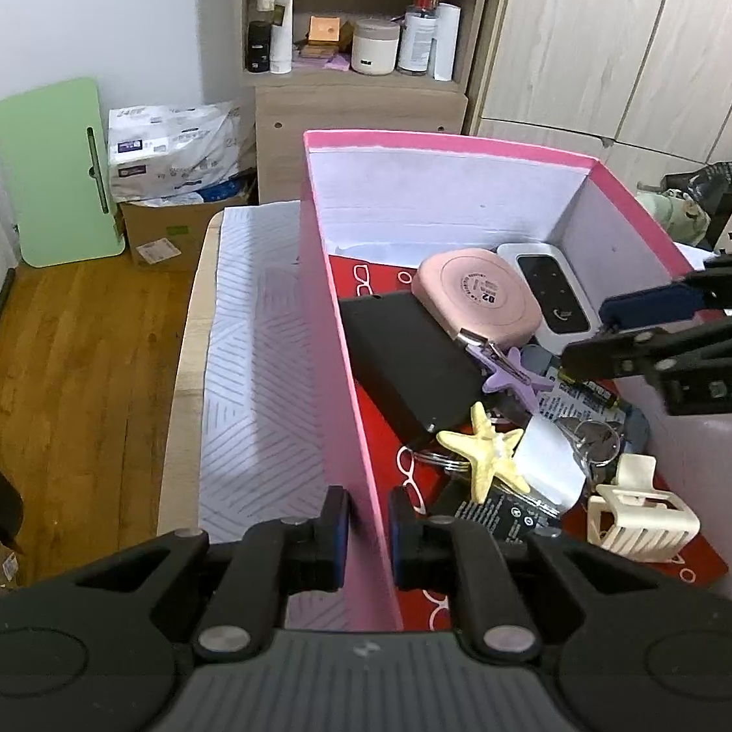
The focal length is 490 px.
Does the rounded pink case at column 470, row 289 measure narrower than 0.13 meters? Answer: Yes
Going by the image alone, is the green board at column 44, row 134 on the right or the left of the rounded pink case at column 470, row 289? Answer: Left
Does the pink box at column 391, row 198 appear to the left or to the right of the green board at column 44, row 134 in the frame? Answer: Right
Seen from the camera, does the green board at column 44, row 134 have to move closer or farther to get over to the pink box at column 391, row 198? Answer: Closer
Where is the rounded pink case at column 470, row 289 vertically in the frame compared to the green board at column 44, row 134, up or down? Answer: Down
